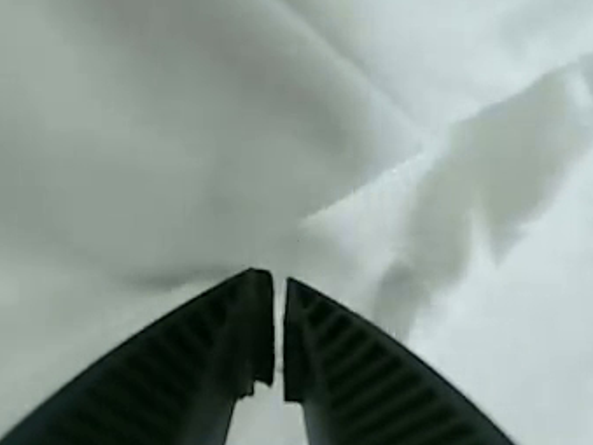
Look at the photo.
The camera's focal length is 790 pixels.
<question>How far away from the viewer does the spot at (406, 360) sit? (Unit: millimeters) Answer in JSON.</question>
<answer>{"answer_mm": 109}</answer>
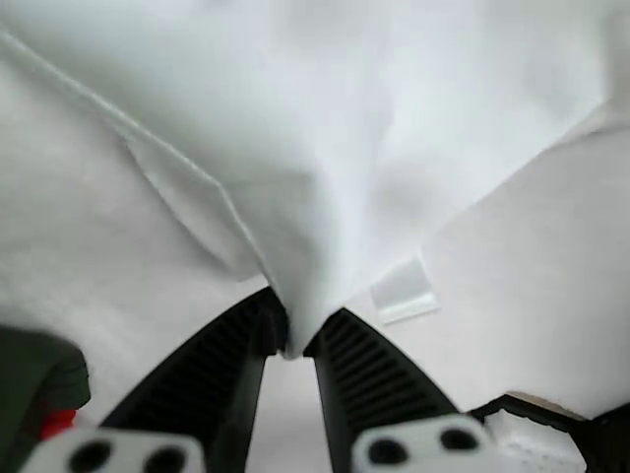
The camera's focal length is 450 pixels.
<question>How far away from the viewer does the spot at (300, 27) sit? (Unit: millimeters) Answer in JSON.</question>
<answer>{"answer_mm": 130}</answer>
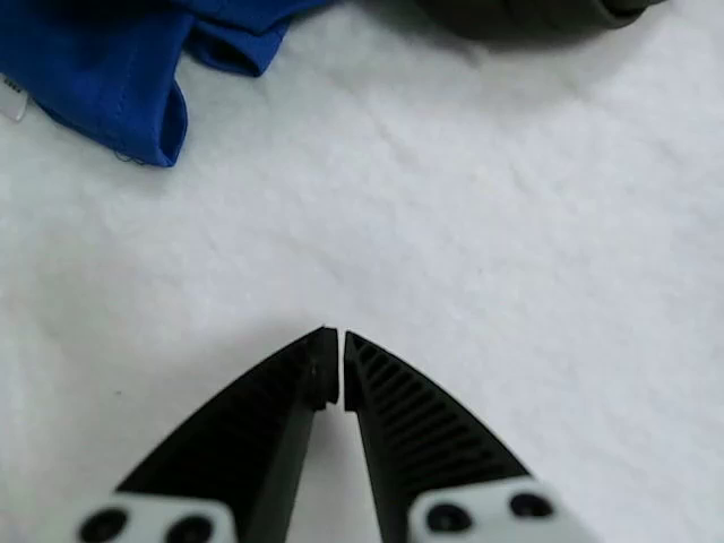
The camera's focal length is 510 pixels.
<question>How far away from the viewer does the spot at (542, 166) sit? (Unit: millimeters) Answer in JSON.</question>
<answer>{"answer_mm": 145}</answer>
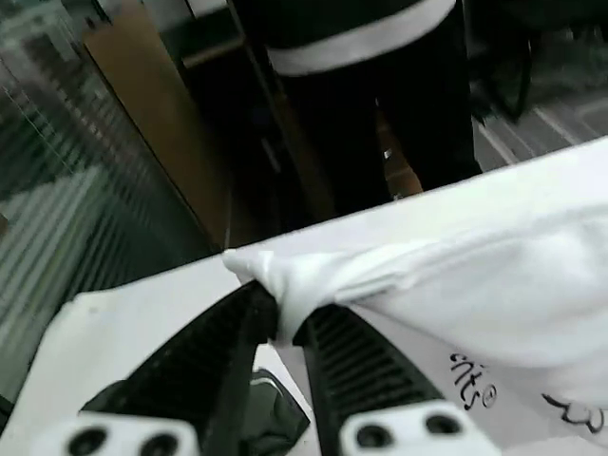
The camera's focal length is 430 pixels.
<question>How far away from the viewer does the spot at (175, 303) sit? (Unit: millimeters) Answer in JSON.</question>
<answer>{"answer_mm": 592}</answer>
